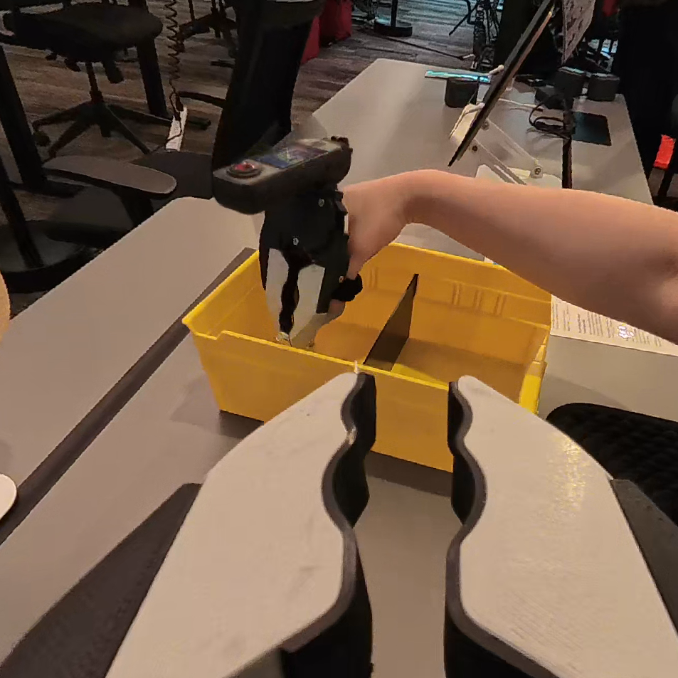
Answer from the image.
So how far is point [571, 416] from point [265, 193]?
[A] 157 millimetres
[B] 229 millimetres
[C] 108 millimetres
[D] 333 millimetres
D
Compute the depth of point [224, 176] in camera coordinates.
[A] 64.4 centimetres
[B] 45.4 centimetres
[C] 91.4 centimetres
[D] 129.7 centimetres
B
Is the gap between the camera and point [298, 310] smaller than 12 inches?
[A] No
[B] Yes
A
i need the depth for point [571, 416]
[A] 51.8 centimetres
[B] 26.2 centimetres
A
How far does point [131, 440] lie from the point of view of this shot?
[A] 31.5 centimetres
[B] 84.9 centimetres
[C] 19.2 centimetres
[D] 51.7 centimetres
D
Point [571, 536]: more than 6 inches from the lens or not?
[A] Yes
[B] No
B
